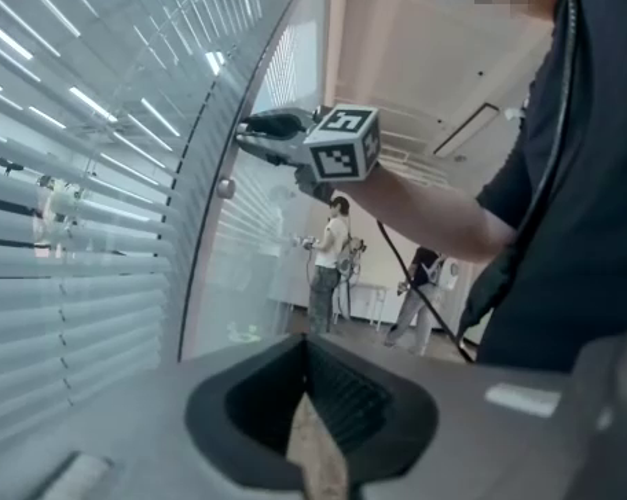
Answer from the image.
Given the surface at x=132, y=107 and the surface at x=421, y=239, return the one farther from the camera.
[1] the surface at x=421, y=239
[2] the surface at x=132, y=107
[1] the surface at x=421, y=239
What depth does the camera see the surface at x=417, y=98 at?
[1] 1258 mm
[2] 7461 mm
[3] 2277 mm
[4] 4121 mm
[3] 2277 mm
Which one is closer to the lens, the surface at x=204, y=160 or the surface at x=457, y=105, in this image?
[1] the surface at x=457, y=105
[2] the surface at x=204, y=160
[2] the surface at x=204, y=160
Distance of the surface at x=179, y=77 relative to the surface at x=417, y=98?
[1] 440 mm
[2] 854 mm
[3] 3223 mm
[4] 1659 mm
[3] 3223 mm
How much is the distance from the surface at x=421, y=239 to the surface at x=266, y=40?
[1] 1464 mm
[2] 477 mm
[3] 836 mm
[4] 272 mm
[2] 477 mm
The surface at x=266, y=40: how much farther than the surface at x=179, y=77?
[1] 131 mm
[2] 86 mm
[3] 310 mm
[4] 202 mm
[1] 131 mm
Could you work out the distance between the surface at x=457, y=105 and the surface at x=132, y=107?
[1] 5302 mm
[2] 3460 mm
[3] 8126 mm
[2] 3460 mm
